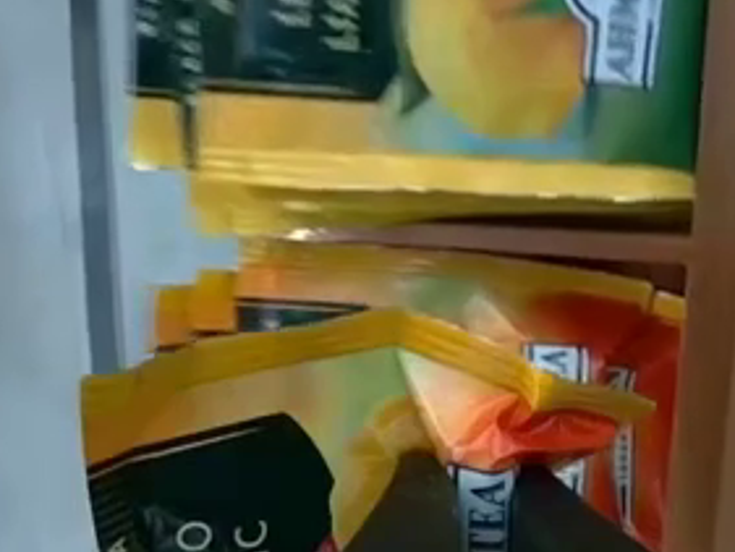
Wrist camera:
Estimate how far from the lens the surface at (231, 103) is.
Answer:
12.8 centimetres.
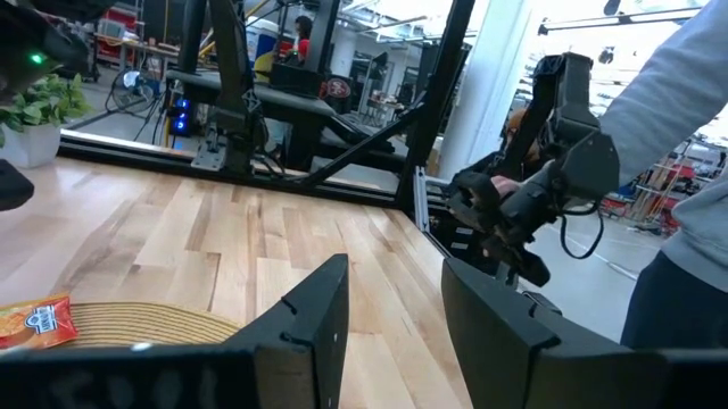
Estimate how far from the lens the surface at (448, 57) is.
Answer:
72.4 centimetres.
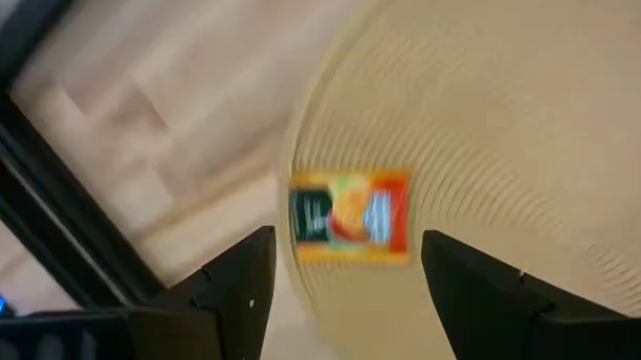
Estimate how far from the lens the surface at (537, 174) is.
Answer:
20.0 centimetres.
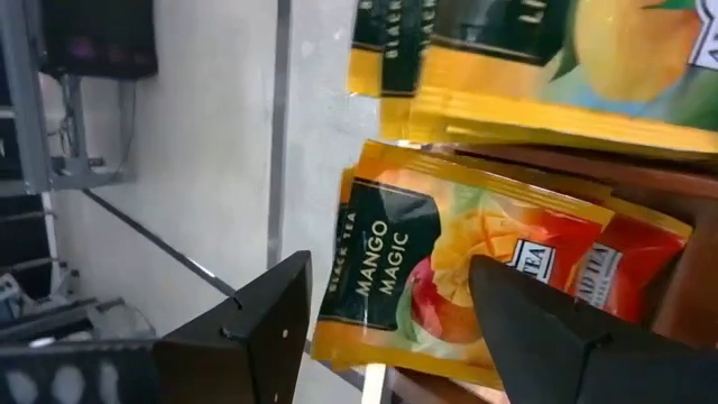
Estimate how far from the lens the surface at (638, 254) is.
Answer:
9.2 centimetres.
